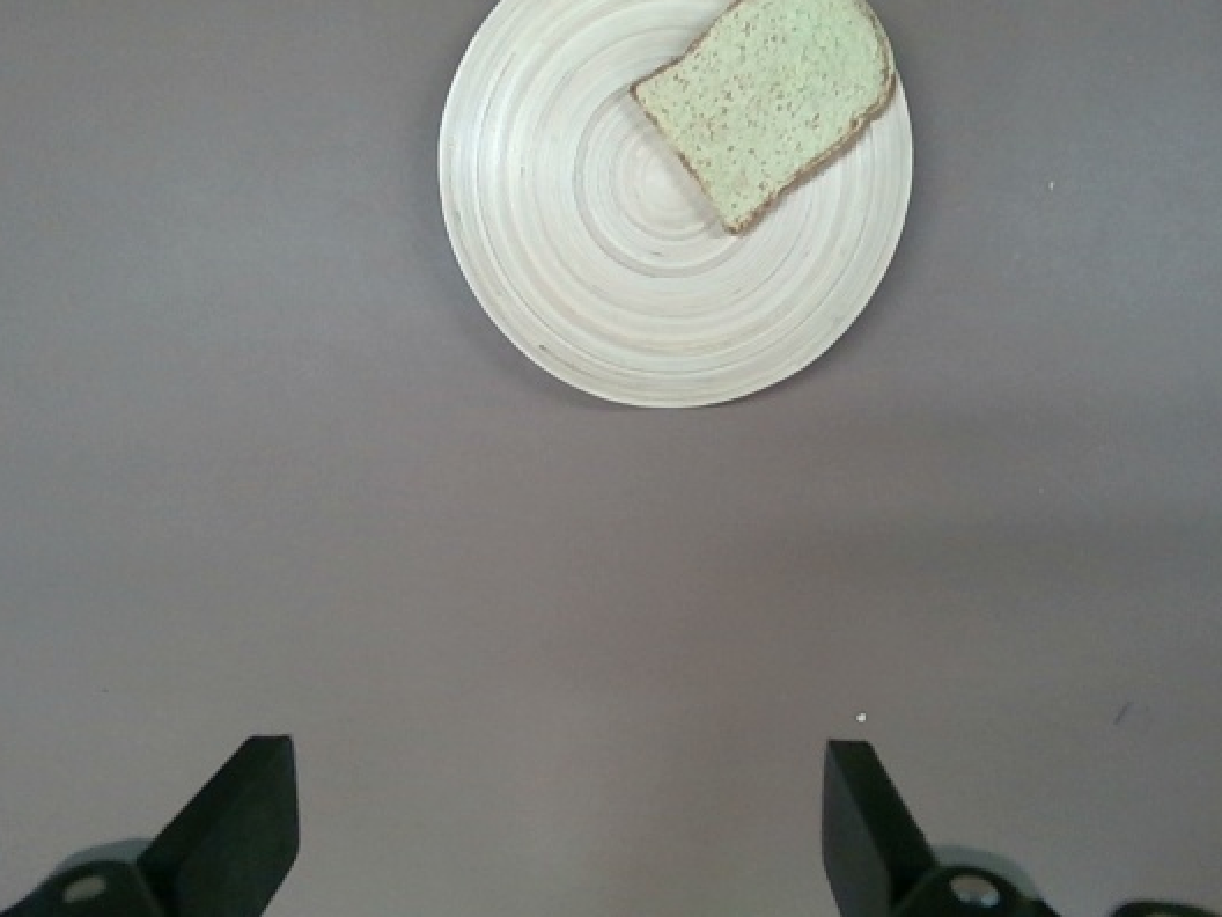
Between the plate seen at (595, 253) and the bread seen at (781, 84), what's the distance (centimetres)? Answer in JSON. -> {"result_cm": 15.9}
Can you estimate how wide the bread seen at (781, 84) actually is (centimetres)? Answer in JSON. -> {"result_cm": 14.2}
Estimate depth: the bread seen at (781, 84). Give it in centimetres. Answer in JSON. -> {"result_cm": 55.6}
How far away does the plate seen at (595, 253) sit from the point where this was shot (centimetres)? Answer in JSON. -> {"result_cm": 61.0}
